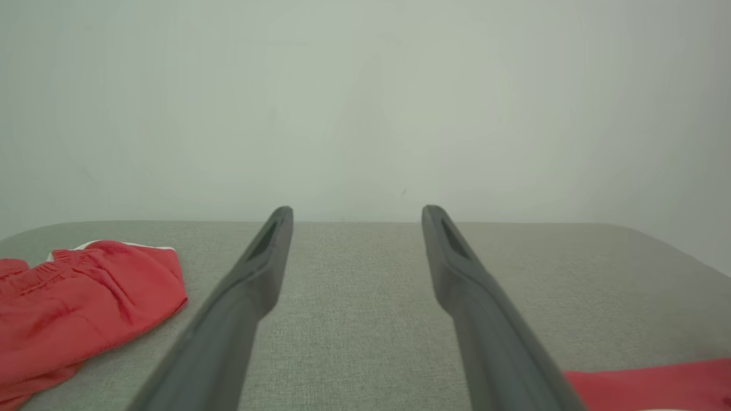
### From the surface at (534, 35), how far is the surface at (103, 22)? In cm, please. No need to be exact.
75 cm or so.

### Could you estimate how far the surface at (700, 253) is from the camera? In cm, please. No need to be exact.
93 cm from the camera.

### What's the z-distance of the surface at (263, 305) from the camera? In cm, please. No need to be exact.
About 8 cm.

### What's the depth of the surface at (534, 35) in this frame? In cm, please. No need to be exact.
Maybe 61 cm.

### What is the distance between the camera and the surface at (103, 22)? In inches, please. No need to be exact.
About 19 in.

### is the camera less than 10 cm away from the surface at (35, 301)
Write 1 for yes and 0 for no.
0

